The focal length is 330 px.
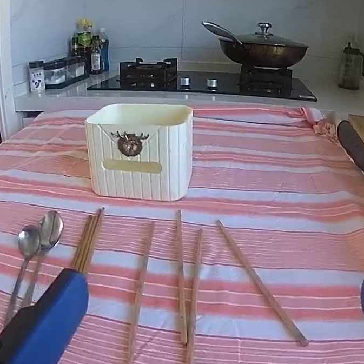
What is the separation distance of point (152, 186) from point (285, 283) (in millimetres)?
258

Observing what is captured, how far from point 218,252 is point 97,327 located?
0.18 meters

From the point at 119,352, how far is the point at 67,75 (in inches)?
44.74

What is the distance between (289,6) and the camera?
48.72 inches

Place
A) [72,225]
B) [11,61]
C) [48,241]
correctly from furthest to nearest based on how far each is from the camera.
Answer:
[11,61] > [72,225] > [48,241]

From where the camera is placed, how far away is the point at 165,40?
1.42 metres

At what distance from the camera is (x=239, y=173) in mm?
608

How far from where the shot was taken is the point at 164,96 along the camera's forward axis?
946mm

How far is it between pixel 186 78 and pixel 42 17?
0.64 meters

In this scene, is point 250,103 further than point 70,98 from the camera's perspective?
No

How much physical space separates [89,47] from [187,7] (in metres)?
0.47

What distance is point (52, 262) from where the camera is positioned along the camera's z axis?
1.292 feet

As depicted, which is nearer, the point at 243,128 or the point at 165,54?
the point at 243,128

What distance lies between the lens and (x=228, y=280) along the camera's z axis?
367 mm

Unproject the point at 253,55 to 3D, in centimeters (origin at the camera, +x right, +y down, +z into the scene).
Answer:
(22.7, -41.1, 100.8)

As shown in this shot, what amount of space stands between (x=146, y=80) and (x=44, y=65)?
382 mm

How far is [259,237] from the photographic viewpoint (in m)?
0.44

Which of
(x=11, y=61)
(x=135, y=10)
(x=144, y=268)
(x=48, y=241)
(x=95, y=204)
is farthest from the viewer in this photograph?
(x=135, y=10)

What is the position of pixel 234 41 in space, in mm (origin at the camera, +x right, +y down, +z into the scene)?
(159, -453, 992)

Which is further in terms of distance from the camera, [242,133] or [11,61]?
[11,61]

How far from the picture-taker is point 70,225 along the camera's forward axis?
1.547 ft

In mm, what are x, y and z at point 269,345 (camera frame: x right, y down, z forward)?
(79, 156, 279)

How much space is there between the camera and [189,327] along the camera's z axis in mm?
303
